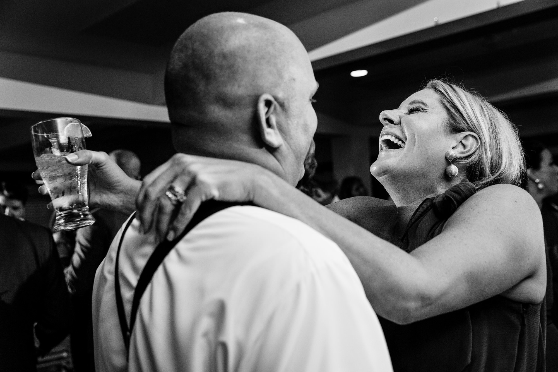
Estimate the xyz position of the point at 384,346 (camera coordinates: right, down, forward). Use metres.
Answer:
(0.15, 0.22, 0.73)

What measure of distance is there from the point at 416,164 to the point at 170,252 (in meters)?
0.96

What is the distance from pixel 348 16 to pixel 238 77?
4278 millimetres

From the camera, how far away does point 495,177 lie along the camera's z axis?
1510 mm

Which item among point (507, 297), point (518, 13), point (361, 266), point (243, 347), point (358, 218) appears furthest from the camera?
point (518, 13)

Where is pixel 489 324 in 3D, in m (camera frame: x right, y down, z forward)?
(0.50, 0.33, 1.23)

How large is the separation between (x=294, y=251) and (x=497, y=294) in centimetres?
74

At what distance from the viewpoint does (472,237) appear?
112 cm

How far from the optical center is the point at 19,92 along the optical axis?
205 inches

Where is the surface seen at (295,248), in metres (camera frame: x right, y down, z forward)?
(0.02, 0.08, 0.68)

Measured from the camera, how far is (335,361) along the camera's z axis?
26.0 inches

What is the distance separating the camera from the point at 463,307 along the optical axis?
1.17 meters

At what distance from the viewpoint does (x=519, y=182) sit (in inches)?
62.1

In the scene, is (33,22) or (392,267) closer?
(392,267)

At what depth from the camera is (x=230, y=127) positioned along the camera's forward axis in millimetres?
854

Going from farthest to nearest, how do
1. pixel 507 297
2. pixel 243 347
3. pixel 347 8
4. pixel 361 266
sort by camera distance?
pixel 347 8 > pixel 507 297 > pixel 361 266 > pixel 243 347

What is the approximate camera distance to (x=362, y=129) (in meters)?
10.5

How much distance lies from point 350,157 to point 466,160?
8918mm

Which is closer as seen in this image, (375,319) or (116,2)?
(375,319)

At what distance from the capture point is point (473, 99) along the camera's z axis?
5.23 ft

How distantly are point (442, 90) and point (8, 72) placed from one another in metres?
4.82

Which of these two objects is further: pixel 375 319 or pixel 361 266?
pixel 361 266

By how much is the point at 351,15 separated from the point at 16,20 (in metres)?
2.93
